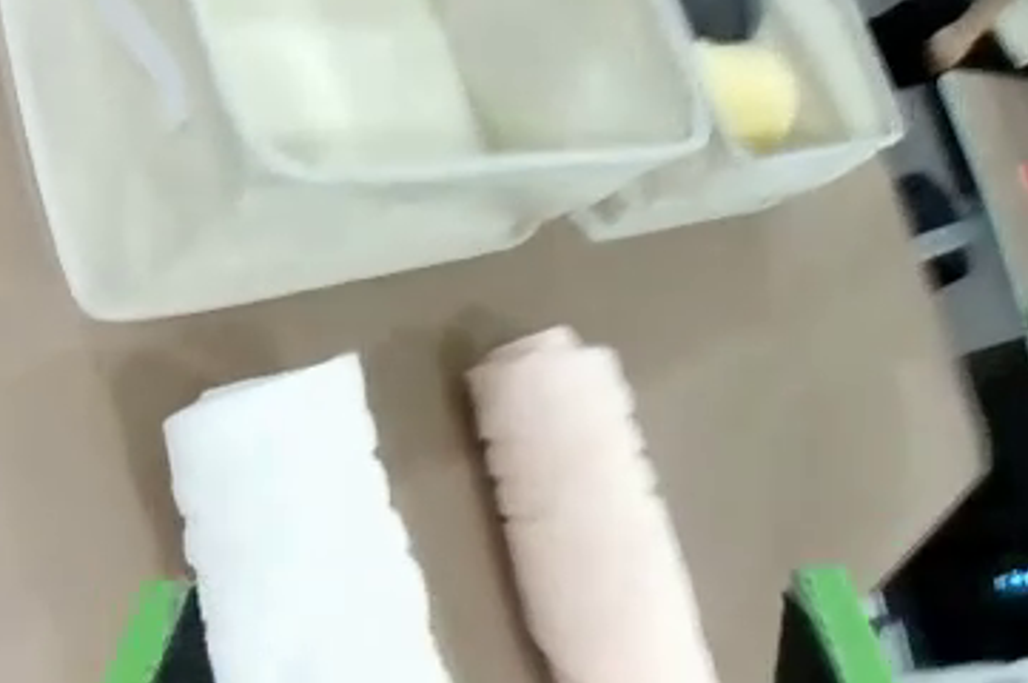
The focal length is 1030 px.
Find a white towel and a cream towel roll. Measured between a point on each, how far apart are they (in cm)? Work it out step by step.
White towel: at (331, 681), depth ≈ 33.5 cm
Cream towel roll: at (599, 564), depth ≈ 45.9 cm
Gap across the image ≈ 10.6 cm
Depth gap = 45.9 - 33.5 = 12.4 cm
Total distance = sqrt(gap across the image^2 + depth gap^2) = sqrt(10.6^2 + 12.4^2) = 16.3 cm
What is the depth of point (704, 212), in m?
0.676
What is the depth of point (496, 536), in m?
0.494
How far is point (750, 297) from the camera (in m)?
0.728
